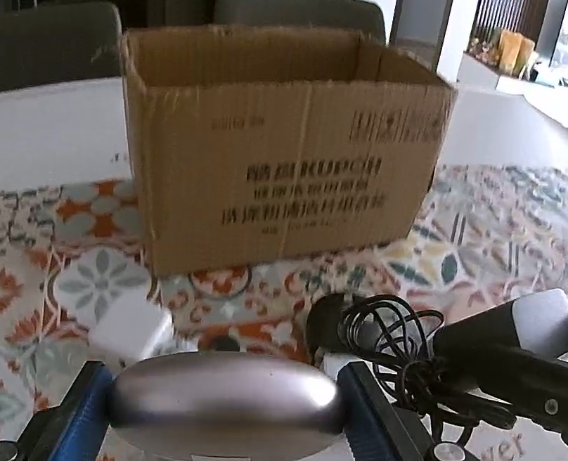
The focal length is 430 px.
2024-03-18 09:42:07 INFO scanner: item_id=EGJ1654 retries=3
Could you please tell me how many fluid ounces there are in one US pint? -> There are 16 US fluid ounces in one US pint.
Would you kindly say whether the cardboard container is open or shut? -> The cardboard container is open at the top.
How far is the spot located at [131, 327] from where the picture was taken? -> about 25.3 cm
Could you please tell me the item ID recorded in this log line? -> EGJ1654
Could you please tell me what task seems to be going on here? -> The gripper seems to be picking up items from the table, perhaps to put them in the box.
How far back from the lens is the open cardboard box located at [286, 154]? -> about 27.2 cm
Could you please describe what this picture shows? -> A gripper holds a shiny, rounded silvery object over a table with a colourful floral covering, with a brown cardboard box, a bundled black cable and some white items nearby.
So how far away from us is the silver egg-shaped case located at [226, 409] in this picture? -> about 9.3 cm
